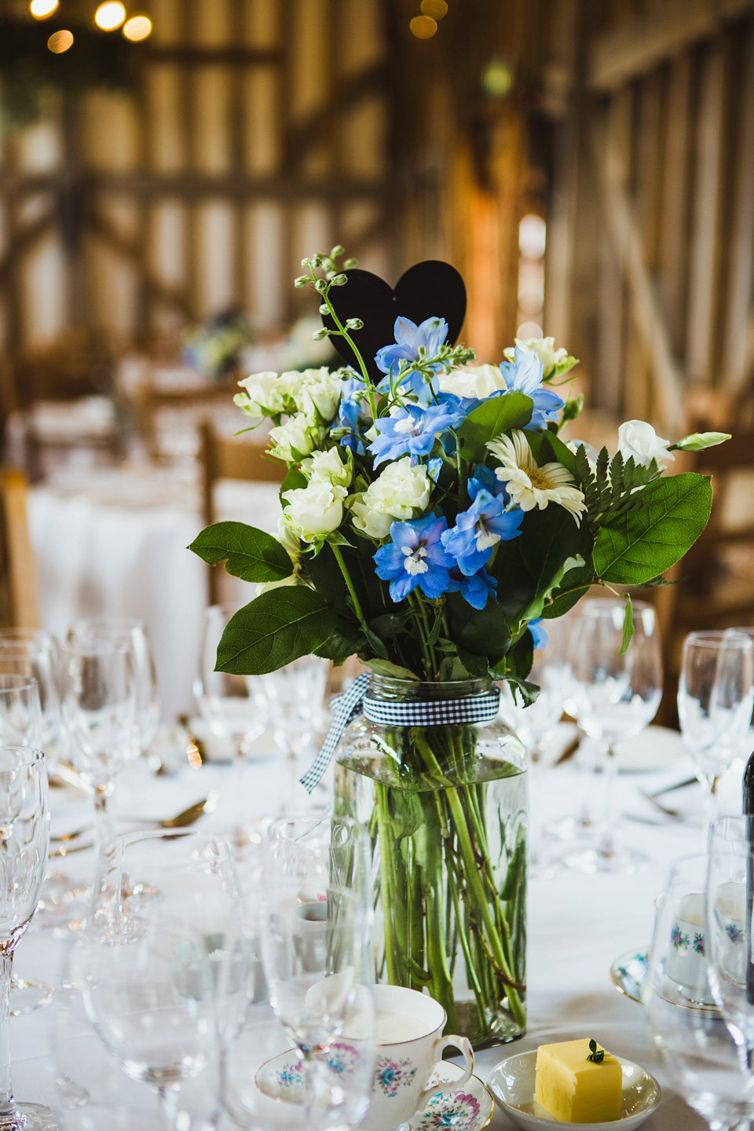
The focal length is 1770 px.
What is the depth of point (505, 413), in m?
1.015
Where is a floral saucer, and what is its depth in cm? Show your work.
Position in the image: (638, 976)
Edge pixels: (612, 965), (713, 1012)
Apparent size = sqrt((713 - 612)**2 + (1012 - 965)**2) = 111 px
Physical size ~ 7.2 cm
Distance from the camera = focal length * physical size / apparent size = 1770 * 7.2 / 111 = 114.8 cm
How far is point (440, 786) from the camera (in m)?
1.054
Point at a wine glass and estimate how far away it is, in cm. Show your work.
Position in the image: (100, 722)
Edge pixels: (95, 900), (97, 640)
Apparent size = sqrt((97 - 95)**2 + (900 - 640)**2) = 260 px
Physical size ~ 19.4 cm
Distance from the camera = focal length * physical size / apparent size = 1770 * 19.4 / 260 = 132.1 cm
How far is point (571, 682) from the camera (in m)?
1.391
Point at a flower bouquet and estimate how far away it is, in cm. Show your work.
Position in the image: (440, 598)
Edge pixels: (429, 265), (457, 1028)
Apparent size = sqrt((457 - 429)**2 + (1028 - 265)**2) = 764 px
Physical size ~ 45.5 cm
Distance from the camera = focal length * physical size / apparent size = 1770 * 45.5 / 764 = 105.4 cm
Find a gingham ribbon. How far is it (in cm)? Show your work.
Position in the image: (397, 717)
Edge pixels: (324, 735), (499, 694)
Apparent size = sqrt((499 - 324)**2 + (735 - 694)**2) = 180 px
Physical size ~ 10.7 cm
Distance from the camera = focal length * physical size / apparent size = 1770 * 10.7 / 180 = 105.2 cm
